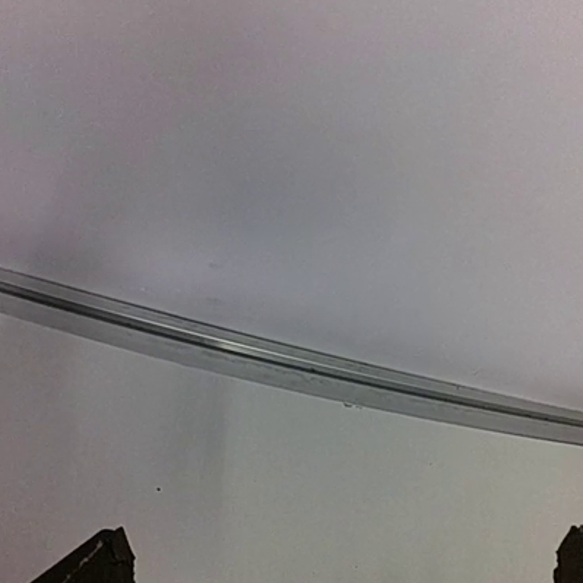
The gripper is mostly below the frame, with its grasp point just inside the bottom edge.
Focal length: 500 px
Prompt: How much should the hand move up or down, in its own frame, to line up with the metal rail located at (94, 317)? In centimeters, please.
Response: Move the gripper 5.0 cm down.

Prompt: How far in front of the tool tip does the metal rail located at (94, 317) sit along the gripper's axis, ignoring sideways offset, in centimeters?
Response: About 21.7 cm.

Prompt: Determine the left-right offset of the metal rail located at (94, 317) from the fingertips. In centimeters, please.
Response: It comes to 17.2 cm to the left.

